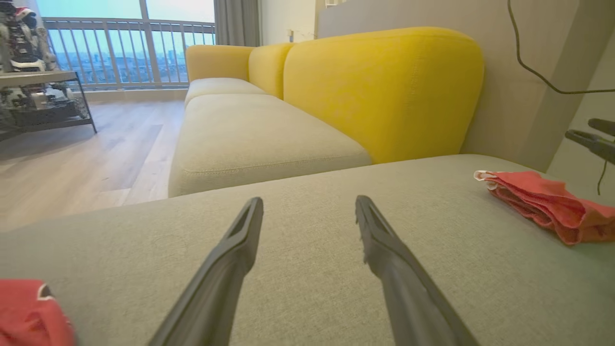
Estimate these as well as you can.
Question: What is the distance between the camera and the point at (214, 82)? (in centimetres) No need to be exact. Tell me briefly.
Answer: The point at (214, 82) sits about 203cm away.

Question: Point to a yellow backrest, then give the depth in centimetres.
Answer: (384, 86), 69cm

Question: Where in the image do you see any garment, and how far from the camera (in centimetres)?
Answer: (542, 204), 30cm

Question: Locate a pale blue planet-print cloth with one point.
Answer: This image doesn't seem to have a pale blue planet-print cloth in it.

